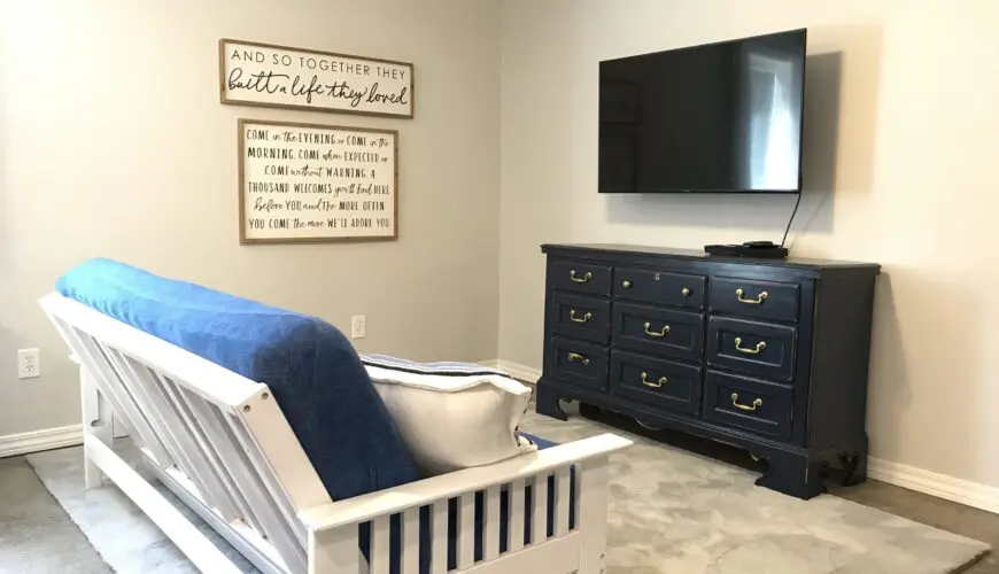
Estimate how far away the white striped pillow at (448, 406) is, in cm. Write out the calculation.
Edge pixels: (375, 389), (531, 389)
Real size ≈ 30.2 cm
Size in pixels = 531 - 375 = 156 px
Focal length ≈ 830 px
Distance from the camera = focal length * real size / size in pixels = 830 * 30.2 / 156 = 160.7 cm
